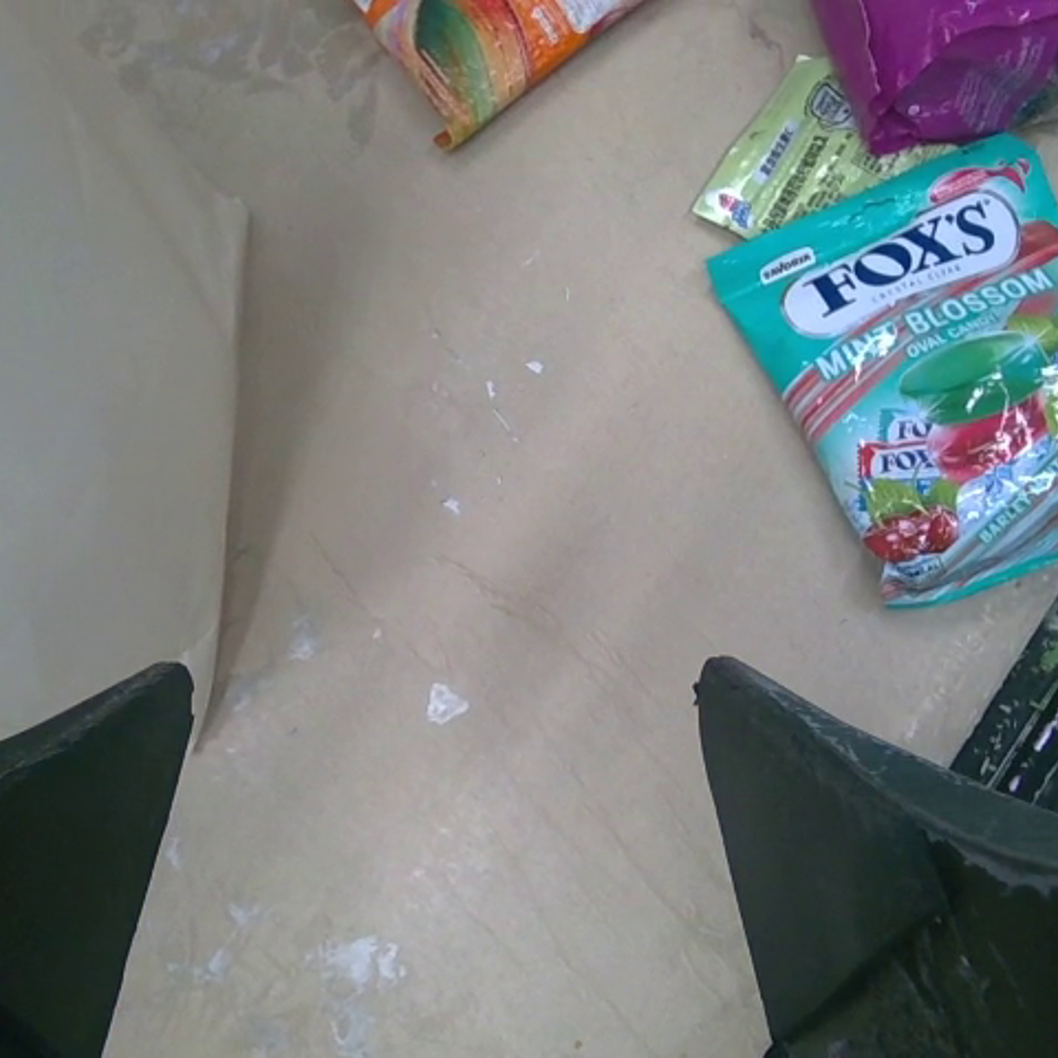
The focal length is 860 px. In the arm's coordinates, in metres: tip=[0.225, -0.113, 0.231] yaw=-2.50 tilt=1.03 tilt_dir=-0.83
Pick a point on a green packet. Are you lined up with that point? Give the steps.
Green packet: pixel (799, 159)
Spot straight below the gripper: (546, 695)
Offset right in the picture ~ 0.114 m
Offset up in the picture ~ 0.227 m
Picture right, in the arm's axes = (cos(yaw), sin(yaw)) = (cos(-2.50), sin(-2.50)) = (-0.801, -0.598)
Picture up, in the arm's axes = (-sin(yaw), cos(yaw)) = (0.598, -0.801)
Move = offset right * picture right + offset up * picture up = 0.114 * (-0.801, -0.598) + 0.227 * (0.598, -0.801) = (0.044, -0.250) m
Goal = tip + move = (0.225, -0.113) + (0.044, -0.250) = (0.269, -0.363) m
Length of the move = sqrt(0.044**2 + (-0.250)**2) = 0.254 m
Lined up (within 0.02 m)? 0.254 >= 0.02, so no
